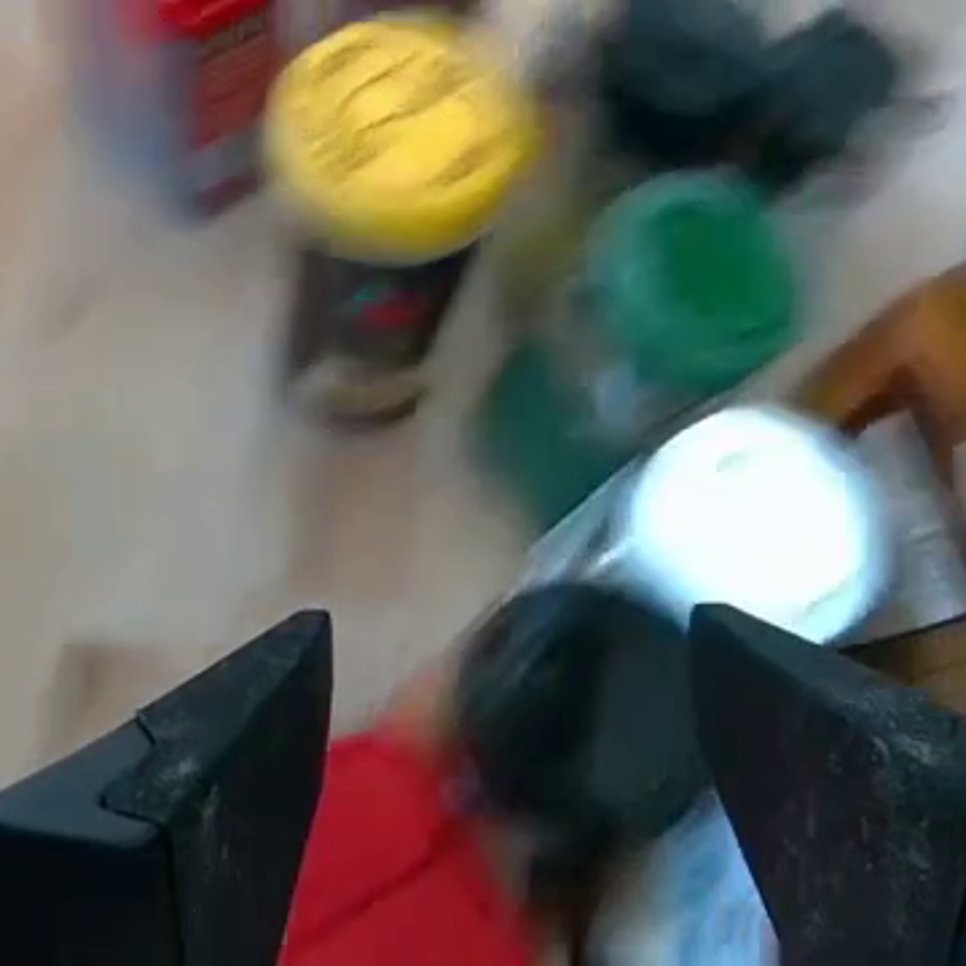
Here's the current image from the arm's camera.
Is it accurate to tell a viewer of this photo that the yellow-lidded jar at [401, 124] sits on the right side of the green-lidded jar at [669, 317]?
A. no B. yes
=> A.
If the yellow-lidded jar at [401, 124] and the green-lidded jar at [669, 317] traded places in a tray, with the yellow-lidded jar at [401, 124] moving to where the green-lidded jar at [669, 317] is, which way in the image would the yellow-lidded jar at [401, 124] move, left or right?
A. left B. right
=> B.
